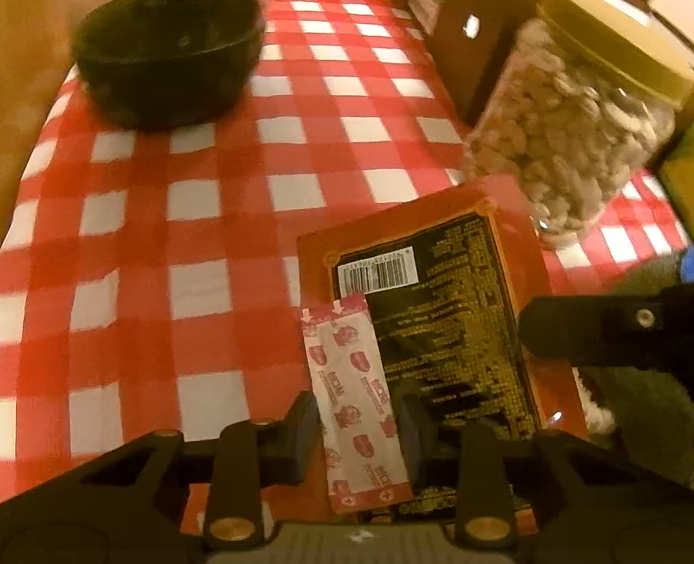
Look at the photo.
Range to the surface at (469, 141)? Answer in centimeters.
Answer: 25.8 cm
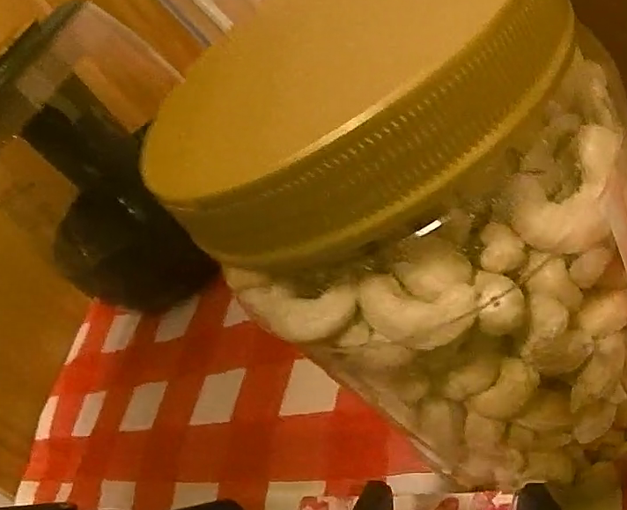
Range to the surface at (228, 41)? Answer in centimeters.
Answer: 15.7 cm
